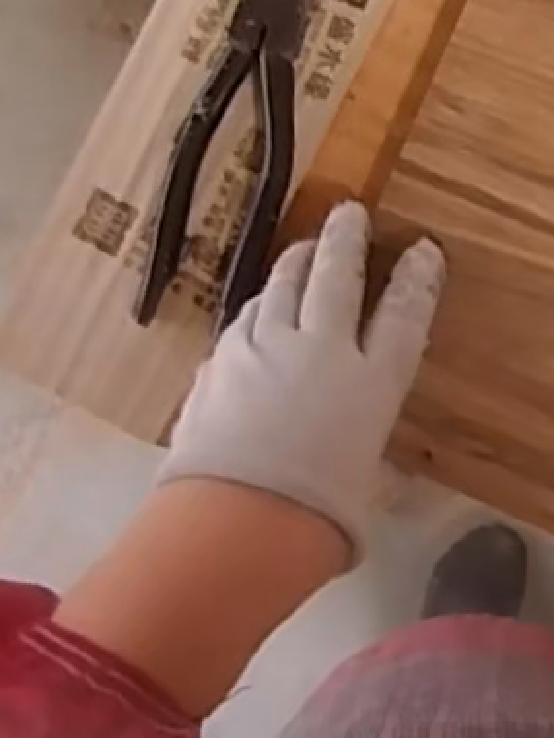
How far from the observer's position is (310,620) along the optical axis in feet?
4.034

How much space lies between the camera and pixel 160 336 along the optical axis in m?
0.458

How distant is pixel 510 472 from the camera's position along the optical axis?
0.441 meters

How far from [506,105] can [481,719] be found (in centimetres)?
30.0

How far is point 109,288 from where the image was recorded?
464 mm

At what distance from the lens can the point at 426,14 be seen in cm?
46.0

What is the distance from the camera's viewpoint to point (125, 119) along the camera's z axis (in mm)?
462

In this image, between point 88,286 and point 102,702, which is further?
point 88,286

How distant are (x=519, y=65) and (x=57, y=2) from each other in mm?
959

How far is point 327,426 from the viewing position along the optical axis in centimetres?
39.4

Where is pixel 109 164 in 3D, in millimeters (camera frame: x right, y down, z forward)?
(-71, -87, 461)

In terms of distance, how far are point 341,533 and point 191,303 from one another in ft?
0.401

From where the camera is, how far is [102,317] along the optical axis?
46.4 centimetres

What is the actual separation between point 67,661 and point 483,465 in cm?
18.2

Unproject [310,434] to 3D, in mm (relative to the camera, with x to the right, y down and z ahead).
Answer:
(12, 23, 392)

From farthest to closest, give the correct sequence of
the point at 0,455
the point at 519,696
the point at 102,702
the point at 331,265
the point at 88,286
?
1. the point at 0,455
2. the point at 519,696
3. the point at 88,286
4. the point at 331,265
5. the point at 102,702

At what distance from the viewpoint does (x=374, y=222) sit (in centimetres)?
44.9

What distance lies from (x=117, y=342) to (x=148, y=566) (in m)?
0.129

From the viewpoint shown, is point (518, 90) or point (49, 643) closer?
point (49, 643)

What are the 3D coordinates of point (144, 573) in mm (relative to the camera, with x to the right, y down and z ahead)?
(-42, 65, 358)

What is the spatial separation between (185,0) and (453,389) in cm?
20.0

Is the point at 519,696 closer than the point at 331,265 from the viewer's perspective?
No

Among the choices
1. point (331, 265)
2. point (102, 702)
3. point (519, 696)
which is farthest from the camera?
point (519, 696)
